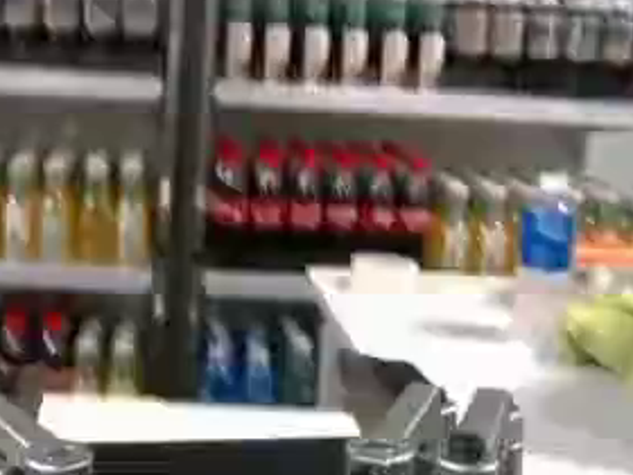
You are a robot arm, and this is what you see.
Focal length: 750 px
Operator: Which is nearer in depth, the spot at (545,326) or the spot at (25,46)?
Robot: spot at (545,326)
Operator: How far back from the lens is the spot at (270,338) in meters? Leave out the unit.
Robot: 1.54
Operator: Tell me how far into the scene the spot at (30,225) sits, measured from the camera. Report lengths in meters. Leave out the unit.
Robot: 1.35
Operator: If I'm looking through this camera, how far away is the spot at (238,390) in meters? Leave out the unit.
Robot: 1.44
Operator: The spot at (457,102) is how far from the camera in meters? Leave out the unit.
Robot: 1.46
Operator: How far from the camera would you say the spot at (44,202) is in meters? Leave out the unit.
Robot: 1.33
Operator: Distance, the spot at (30,225) to the spot at (270,338) in meters? Leave out the unit.
Robot: 0.53
